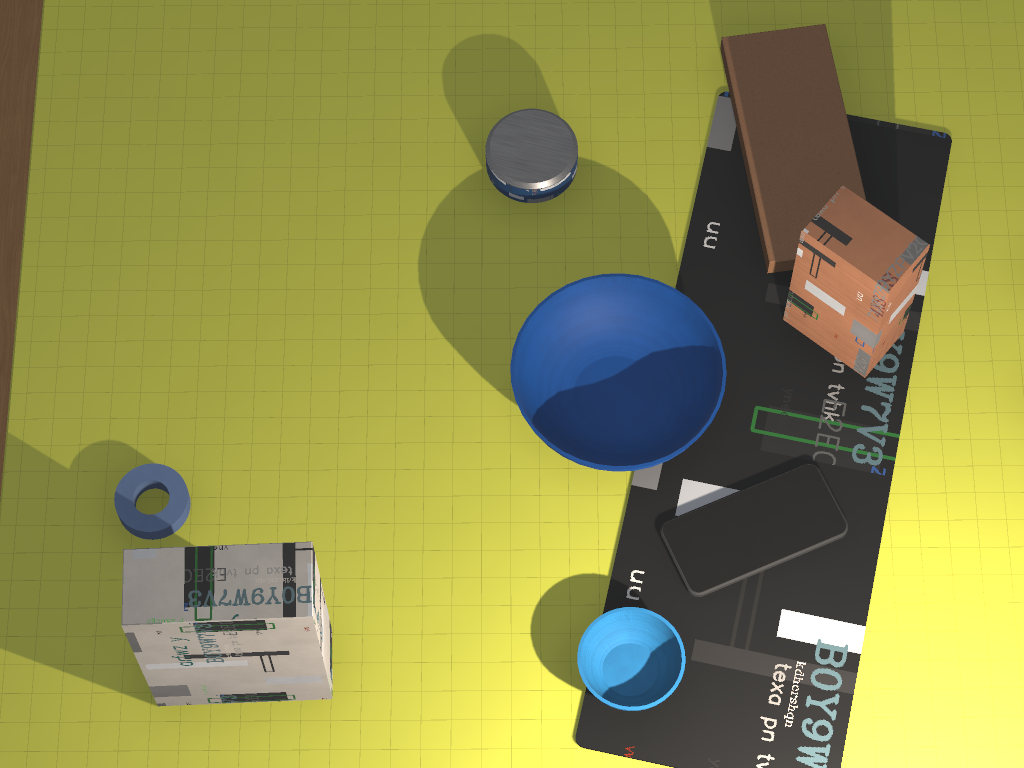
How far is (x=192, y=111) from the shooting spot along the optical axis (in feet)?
7.84

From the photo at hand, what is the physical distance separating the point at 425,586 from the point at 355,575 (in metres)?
0.06

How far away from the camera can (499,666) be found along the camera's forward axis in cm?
216.1

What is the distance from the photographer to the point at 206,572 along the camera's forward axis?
1974 millimetres

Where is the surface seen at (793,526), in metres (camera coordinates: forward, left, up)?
(2.199, -0.244, -0.123)

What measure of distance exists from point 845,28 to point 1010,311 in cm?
32.9

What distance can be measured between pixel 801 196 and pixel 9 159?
1.37 metres

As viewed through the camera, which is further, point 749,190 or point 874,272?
point 749,190

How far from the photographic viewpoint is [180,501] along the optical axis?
2.21 metres

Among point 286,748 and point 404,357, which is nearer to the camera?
point 286,748

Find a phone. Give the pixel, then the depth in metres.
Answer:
(753, 529), 2.198 metres

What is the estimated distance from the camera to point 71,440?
7.383ft

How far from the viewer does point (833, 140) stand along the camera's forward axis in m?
2.34

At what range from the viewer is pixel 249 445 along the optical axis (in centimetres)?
224.7

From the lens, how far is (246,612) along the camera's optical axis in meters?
1.96

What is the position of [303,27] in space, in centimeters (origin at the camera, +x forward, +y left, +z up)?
(242.6, 19.9, 34.1)

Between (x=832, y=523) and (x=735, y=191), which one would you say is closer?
(x=832, y=523)

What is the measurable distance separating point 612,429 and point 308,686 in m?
0.36
